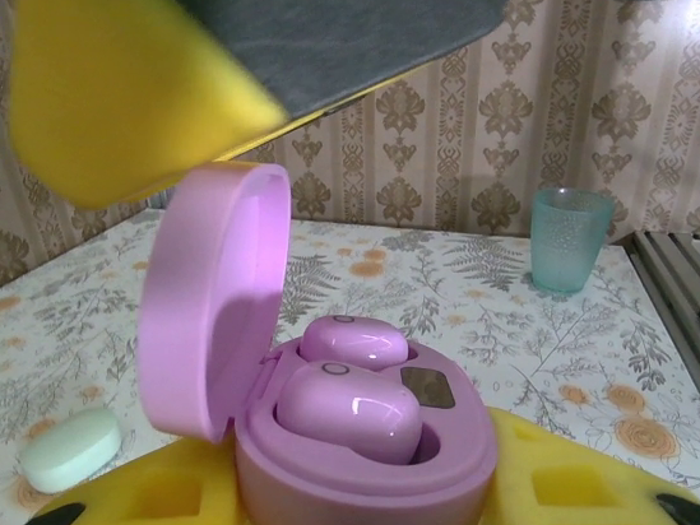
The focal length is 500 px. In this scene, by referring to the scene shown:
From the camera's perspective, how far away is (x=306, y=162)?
29.95 inches

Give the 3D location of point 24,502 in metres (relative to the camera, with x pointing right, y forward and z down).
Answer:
(-0.203, 0.310, 0.150)

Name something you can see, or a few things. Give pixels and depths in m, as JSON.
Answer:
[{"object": "pale mint oval case", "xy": [70, 449], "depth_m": 0.317}, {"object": "lilac-pink oval plastic charging case", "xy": [367, 491], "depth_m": 0.058}]

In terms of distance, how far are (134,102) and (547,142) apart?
2.195ft

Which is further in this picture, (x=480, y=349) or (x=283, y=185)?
(x=480, y=349)

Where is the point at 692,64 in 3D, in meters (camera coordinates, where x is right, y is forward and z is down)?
(0.404, 0.572, -0.234)

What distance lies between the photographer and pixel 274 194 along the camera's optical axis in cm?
9.5

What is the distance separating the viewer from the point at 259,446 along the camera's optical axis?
0.065 m

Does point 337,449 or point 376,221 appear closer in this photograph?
point 337,449

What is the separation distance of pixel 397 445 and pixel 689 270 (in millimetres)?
625

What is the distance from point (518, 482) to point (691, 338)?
48.9cm

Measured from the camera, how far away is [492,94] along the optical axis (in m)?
0.644

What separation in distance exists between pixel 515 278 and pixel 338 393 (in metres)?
0.523

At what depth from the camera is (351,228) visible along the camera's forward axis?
2.315 ft

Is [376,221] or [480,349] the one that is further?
[376,221]

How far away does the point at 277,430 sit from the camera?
0.217 ft

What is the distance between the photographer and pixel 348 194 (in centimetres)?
76.2

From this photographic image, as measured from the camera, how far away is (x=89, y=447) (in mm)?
320
